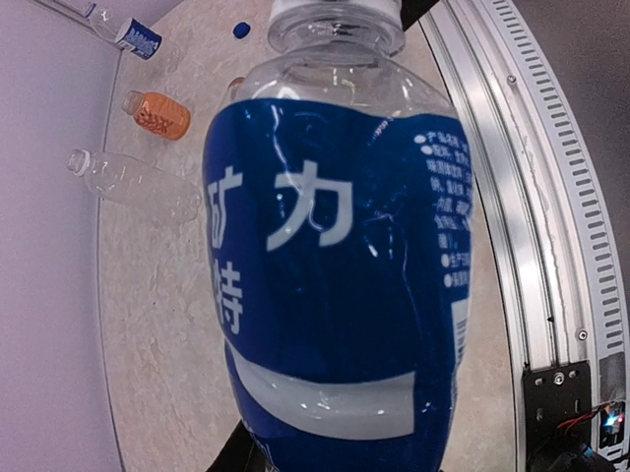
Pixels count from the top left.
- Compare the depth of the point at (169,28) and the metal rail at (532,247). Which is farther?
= point at (169,28)
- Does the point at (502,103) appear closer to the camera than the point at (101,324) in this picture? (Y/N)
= Y
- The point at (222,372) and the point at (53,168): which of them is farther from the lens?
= point at (53,168)
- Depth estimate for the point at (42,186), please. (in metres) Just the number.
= 0.570
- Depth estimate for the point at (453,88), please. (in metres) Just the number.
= 0.346
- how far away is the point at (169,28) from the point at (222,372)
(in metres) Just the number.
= 0.739
